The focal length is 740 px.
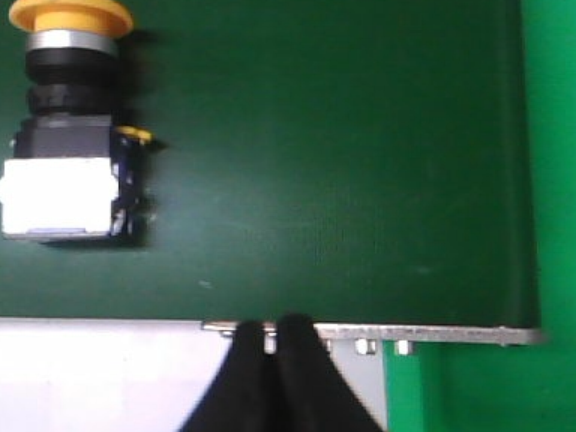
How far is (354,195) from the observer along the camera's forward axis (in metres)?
0.25

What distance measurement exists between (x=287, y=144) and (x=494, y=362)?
5.12 inches

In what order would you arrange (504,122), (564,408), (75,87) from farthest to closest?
(564,408), (504,122), (75,87)

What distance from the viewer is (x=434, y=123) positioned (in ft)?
0.83

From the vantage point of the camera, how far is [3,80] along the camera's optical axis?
0.835 feet

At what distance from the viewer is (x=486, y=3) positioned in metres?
0.26

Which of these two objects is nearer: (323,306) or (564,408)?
(323,306)

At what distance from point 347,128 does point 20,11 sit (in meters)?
0.11

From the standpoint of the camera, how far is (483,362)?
1.005ft

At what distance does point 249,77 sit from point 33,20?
0.07 meters

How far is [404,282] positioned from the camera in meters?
0.24

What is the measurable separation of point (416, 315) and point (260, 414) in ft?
0.54

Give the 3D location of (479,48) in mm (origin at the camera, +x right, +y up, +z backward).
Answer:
(66, 58, -256)

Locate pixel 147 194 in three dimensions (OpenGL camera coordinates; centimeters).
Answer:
(-4.8, 0.7, -24.9)

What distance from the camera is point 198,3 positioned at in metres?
0.26

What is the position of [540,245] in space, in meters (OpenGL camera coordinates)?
(0.105, -0.012, -0.313)

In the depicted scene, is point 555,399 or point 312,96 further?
point 555,399

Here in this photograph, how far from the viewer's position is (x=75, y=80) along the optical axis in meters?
0.23

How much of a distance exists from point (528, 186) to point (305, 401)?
186 millimetres

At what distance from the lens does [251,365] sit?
9.6 cm

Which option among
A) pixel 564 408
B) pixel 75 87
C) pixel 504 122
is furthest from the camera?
pixel 564 408

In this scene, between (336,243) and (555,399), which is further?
(555,399)

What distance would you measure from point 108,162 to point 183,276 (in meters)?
0.05
